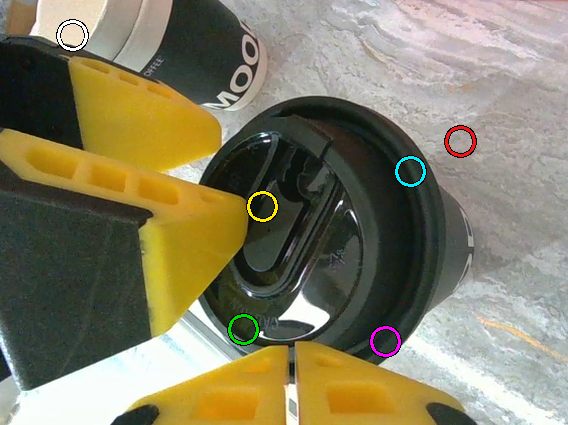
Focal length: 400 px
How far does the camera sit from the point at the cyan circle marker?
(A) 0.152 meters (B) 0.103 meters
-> B
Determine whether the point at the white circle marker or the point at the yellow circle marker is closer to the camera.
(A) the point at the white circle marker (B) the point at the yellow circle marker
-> B
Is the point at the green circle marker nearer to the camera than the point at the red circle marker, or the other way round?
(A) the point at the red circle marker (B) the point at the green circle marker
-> B
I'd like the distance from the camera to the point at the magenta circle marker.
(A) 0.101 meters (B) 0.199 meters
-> A
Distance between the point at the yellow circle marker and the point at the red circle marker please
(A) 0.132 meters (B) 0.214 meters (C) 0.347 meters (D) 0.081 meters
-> A
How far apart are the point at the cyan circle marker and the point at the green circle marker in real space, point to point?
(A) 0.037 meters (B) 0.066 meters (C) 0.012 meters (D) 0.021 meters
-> B
